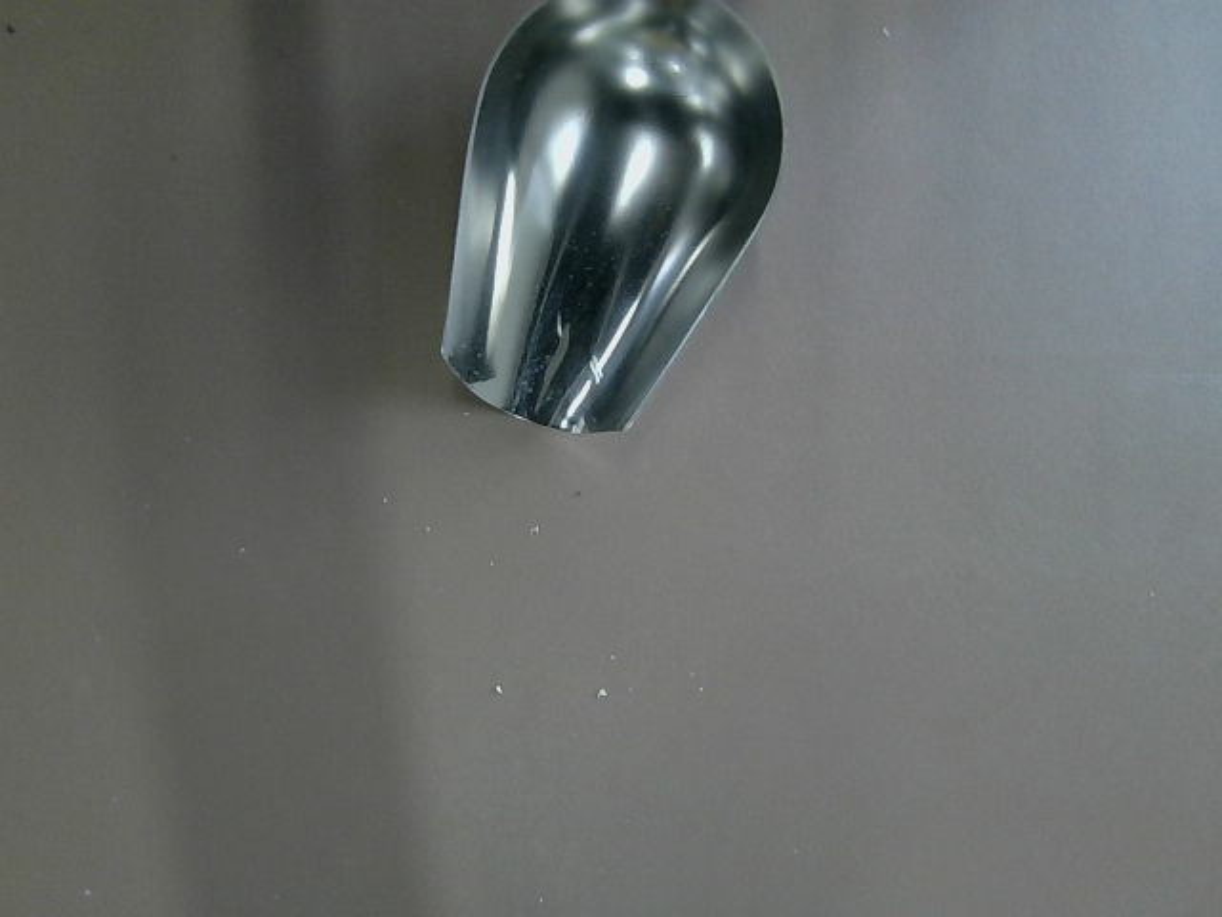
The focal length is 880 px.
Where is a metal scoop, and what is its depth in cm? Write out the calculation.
Location: (611, 213)
Edges: (461, 193), (757, 230)
Size in pixels = sqrt((757 - 461)**2 + (230 - 193)**2) = 298 px
Real size ~ 9.6 cm
Depth = focal length * real size / size in pixels = 880 * 9.6 / 298 = 28.3 cm
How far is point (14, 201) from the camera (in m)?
0.298
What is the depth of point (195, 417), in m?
0.311
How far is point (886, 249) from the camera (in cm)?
32.4
